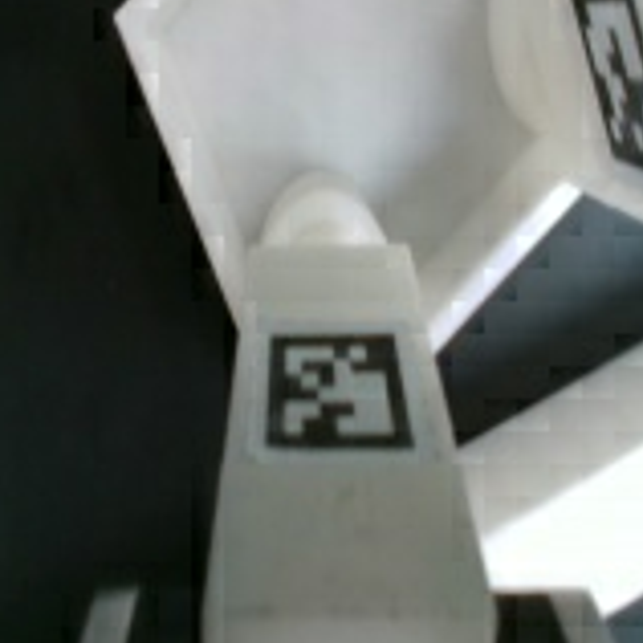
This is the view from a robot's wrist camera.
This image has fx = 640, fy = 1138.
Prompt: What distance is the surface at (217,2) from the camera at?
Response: 0.152 m or so.

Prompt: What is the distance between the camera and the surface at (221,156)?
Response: Estimated at 0.156 m.

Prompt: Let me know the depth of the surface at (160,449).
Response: Close to 0.167 m.

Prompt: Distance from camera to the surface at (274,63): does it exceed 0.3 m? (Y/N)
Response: N

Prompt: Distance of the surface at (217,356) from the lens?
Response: Approximately 0.165 m.

